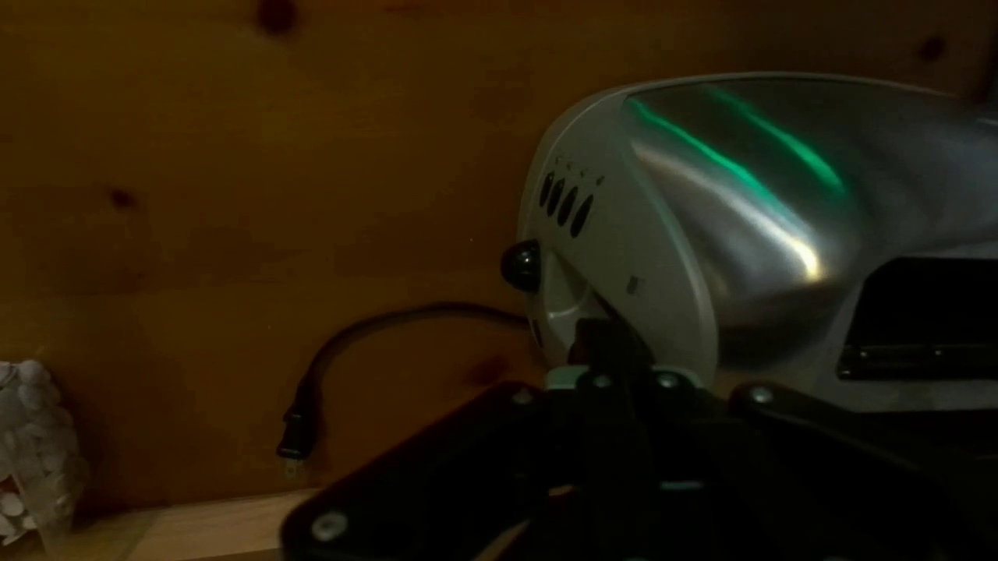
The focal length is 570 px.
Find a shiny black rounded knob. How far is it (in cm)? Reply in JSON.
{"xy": [521, 258], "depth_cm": 25.3}
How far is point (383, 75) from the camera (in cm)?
27.9
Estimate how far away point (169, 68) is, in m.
0.265
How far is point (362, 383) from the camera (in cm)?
35.0
